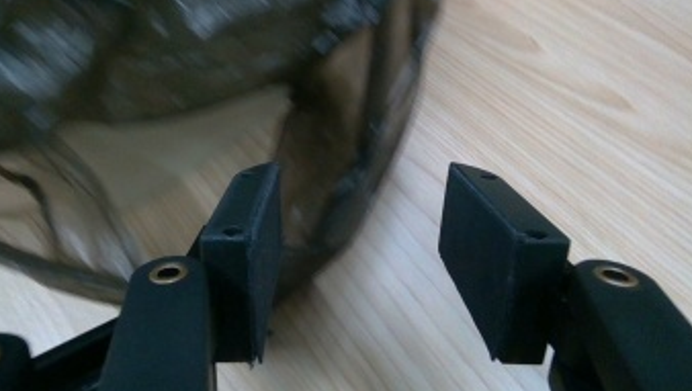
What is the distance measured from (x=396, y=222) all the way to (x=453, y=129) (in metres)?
0.053

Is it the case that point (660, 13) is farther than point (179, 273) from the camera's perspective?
Yes

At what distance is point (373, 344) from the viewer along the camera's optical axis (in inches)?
5.84

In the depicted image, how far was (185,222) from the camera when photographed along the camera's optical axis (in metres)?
0.165

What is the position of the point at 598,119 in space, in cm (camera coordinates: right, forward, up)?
(11.1, 20.2, 3.4)

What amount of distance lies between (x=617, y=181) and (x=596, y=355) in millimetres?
149

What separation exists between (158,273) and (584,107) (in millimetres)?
200

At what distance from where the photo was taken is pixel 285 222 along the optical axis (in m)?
0.166

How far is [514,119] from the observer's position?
19.9cm

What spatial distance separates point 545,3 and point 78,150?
0.239 metres

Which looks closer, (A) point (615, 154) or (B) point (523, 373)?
(B) point (523, 373)

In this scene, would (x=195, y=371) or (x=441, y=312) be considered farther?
(x=441, y=312)

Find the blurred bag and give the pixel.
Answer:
(142,37)

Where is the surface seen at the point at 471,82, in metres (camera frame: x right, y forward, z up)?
(0.058, 0.209, 0.052)

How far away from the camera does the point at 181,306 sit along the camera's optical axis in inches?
2.36

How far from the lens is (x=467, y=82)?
0.684ft

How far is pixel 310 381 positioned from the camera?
0.141m

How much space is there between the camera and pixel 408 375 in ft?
0.474
